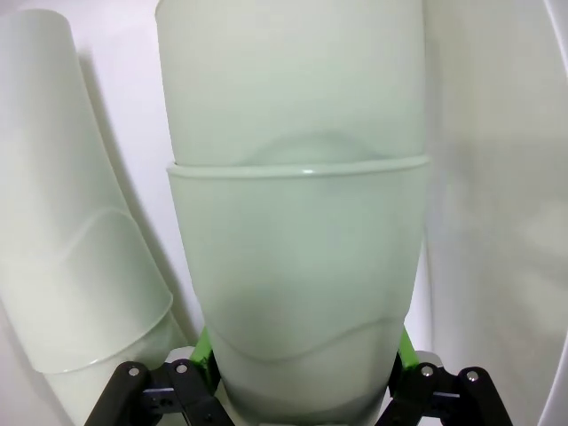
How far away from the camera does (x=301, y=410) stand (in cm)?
8.3

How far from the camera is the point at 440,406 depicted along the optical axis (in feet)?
0.268

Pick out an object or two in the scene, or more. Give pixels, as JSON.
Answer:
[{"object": "held cups", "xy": [297, 267]}]

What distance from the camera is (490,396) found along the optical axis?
70 millimetres
